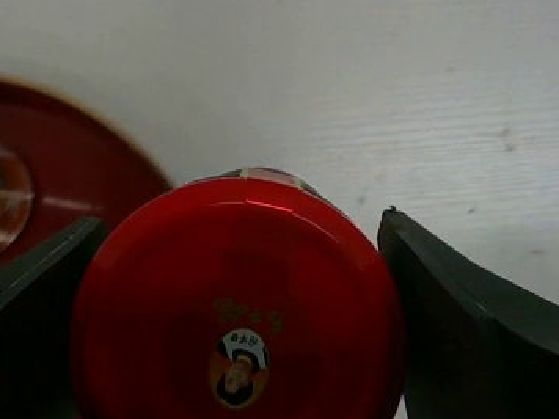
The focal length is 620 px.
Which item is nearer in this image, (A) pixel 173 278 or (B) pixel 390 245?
(A) pixel 173 278

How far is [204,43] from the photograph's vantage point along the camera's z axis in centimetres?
31.8

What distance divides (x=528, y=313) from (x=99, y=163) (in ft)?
0.87

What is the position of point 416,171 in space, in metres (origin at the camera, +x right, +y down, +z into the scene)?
(0.068, -0.019, 0.306)

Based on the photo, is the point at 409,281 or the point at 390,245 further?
the point at 390,245

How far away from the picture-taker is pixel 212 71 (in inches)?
12.48

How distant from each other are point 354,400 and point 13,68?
293 mm

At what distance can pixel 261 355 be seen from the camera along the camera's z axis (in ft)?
0.34

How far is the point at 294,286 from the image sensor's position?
10.1cm

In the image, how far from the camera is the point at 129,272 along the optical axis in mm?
102

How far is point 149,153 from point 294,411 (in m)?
0.23

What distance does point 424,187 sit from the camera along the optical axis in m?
0.31

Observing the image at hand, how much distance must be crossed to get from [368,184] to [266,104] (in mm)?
66

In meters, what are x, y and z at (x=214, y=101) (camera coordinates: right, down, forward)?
(-0.034, -0.056, 0.316)

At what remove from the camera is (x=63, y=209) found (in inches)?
12.35

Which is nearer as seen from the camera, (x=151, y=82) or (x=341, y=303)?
(x=341, y=303)

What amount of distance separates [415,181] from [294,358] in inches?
8.54

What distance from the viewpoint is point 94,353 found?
0.10 metres

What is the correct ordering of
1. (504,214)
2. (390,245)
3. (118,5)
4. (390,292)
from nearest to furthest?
(390,292) → (390,245) → (504,214) → (118,5)

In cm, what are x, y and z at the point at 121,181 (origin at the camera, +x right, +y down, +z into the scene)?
(-8.0, -1.4, 31.2)

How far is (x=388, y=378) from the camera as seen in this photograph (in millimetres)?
88

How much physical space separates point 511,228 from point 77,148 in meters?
0.22

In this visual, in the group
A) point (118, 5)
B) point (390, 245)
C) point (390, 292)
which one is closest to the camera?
point (390, 292)
